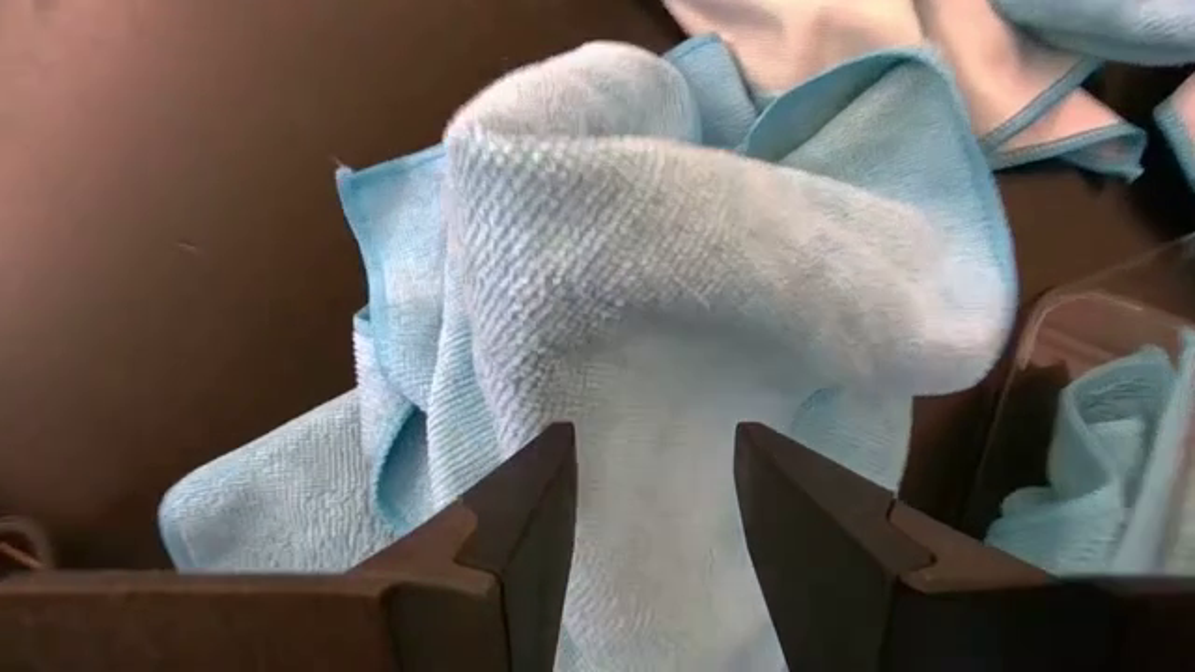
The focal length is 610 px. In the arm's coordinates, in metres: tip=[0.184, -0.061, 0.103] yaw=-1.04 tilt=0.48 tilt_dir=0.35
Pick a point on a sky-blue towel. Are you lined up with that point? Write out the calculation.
Sky-blue towel: pixel (710, 280)
Spot straight below the gripper: (635, 441)
Error right in the picture ≈ 0.014 m
Error up in the picture ≈ 0.034 m
Picture right, in the arm's axes = (cos(yaw), sin(yaw)) = (cos(-1.04), sin(-1.04)) = (0.506, -0.862)
Picture up, in the arm's axes = (-sin(yaw), cos(yaw)) = (0.862, 0.506)
Move = error right × picture right + error up × picture up = 0.014 × (0.506, -0.862) + 0.034 × (0.862, 0.506) = (0.036, 0.005) m
Target = tip + move = (0.184, -0.061) + (0.036, 0.005) = (0.220, -0.056) m
Distance to move = √(0.036² + 0.005²) = 0.036 m
Lined up (within 0.02 m)? 0.036 ≥ 0.02, so no
